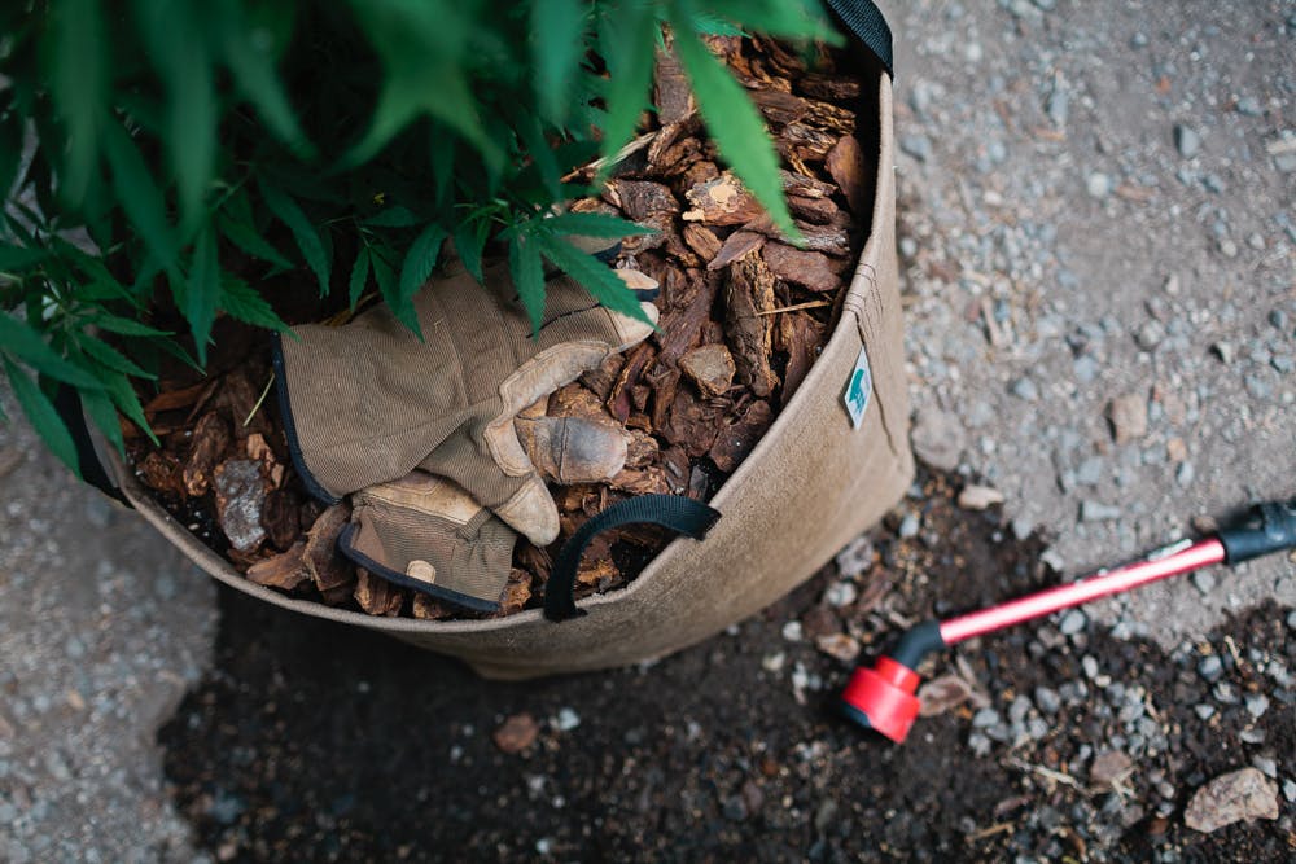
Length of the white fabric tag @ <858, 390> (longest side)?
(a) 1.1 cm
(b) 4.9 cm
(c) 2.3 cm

b

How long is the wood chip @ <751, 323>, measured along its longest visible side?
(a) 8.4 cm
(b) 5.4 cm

a

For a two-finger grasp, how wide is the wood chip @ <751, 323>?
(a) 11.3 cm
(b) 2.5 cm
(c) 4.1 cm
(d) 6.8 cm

b

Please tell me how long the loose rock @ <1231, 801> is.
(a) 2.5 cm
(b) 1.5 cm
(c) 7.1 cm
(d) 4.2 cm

c

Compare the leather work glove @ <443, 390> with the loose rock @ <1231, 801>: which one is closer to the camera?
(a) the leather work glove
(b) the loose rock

a

